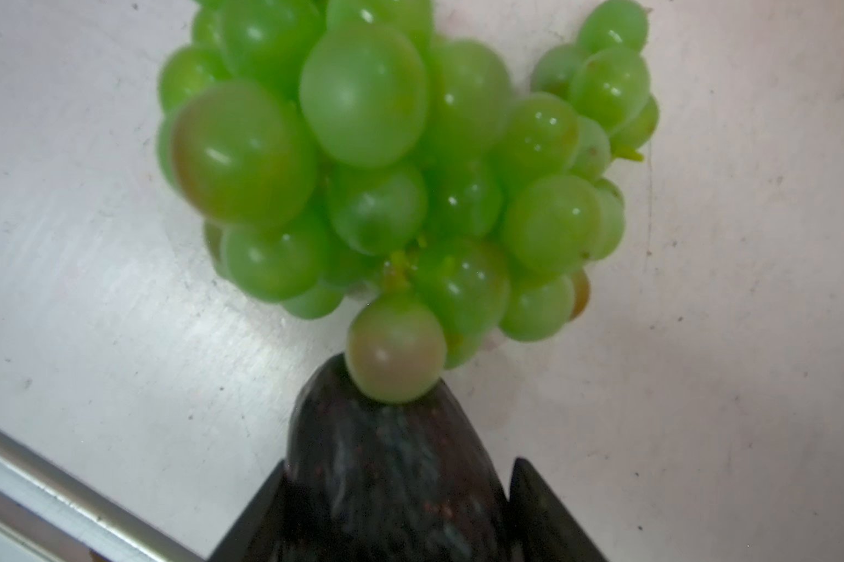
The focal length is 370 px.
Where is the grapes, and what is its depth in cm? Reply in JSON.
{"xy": [377, 141], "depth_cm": 5.0}
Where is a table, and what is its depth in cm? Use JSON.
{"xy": [747, 341], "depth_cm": 12.7}
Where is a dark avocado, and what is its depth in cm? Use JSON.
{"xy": [388, 511], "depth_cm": 6.7}
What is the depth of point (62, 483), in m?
0.12
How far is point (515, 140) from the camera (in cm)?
7.1
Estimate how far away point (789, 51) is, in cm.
12.4
